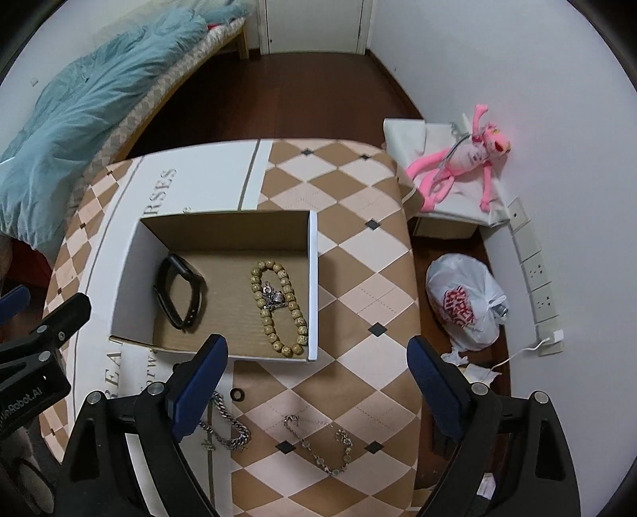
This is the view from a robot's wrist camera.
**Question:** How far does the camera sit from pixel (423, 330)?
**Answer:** 667 mm

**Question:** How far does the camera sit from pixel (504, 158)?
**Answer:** 527 mm

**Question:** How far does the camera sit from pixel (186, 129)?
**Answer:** 1039 mm

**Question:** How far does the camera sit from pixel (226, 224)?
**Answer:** 217 mm

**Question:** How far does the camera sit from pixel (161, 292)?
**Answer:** 223 mm

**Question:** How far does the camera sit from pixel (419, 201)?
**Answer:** 415 mm

